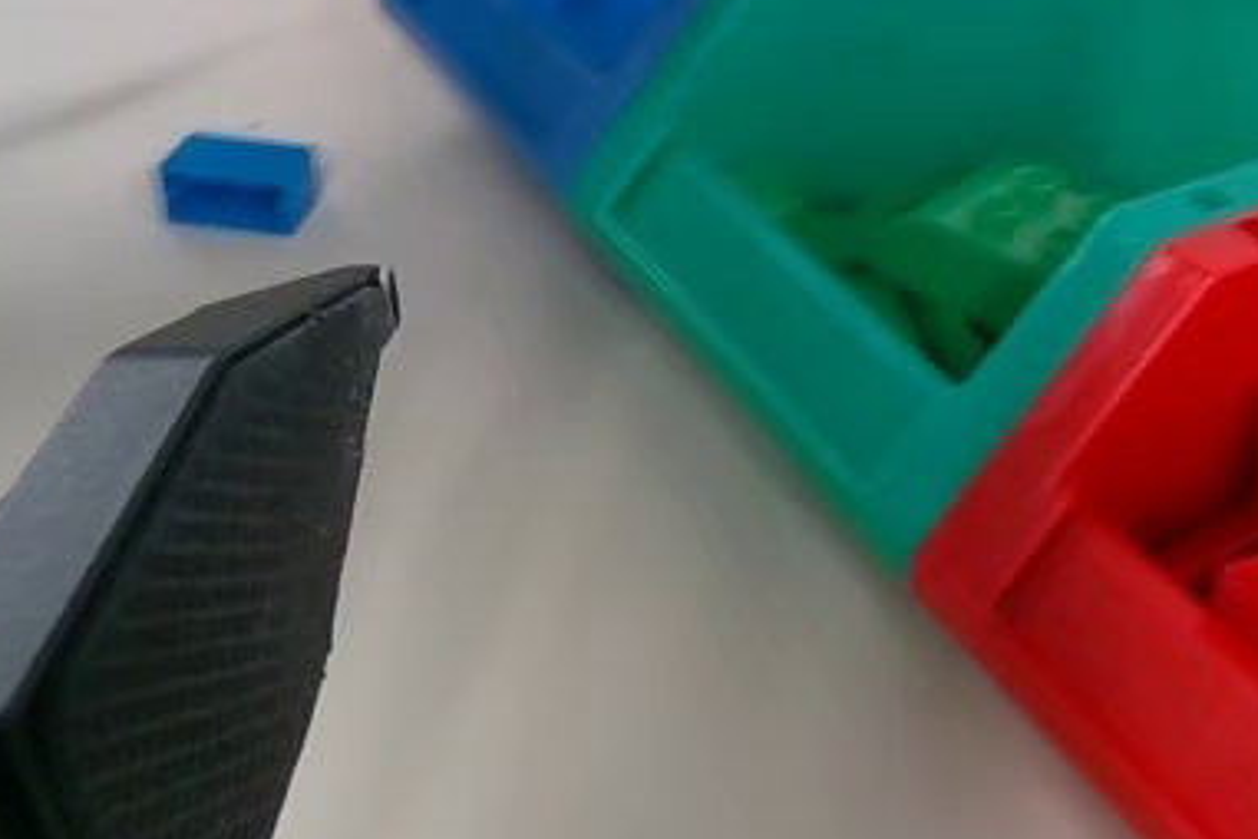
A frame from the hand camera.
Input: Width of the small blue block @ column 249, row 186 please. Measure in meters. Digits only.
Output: 0.021
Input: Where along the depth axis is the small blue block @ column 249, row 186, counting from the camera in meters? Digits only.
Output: 0.301
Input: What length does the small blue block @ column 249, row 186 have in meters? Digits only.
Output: 0.035
